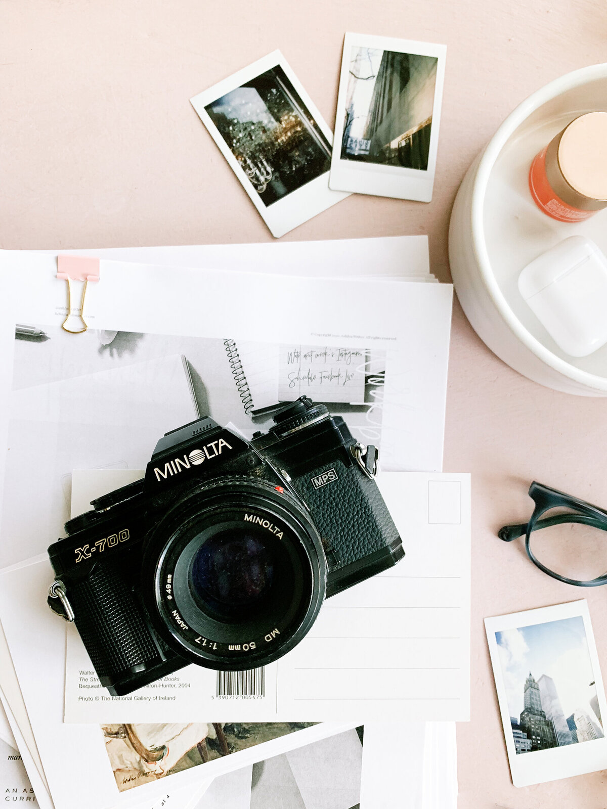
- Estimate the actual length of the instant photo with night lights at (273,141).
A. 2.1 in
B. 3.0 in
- B
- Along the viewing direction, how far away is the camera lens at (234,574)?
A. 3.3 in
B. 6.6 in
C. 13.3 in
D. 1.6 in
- C
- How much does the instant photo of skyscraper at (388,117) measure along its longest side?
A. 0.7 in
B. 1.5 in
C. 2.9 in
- C
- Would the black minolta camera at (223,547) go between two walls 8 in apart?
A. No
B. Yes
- B
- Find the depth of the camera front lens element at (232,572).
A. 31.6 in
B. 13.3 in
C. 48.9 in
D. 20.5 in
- B
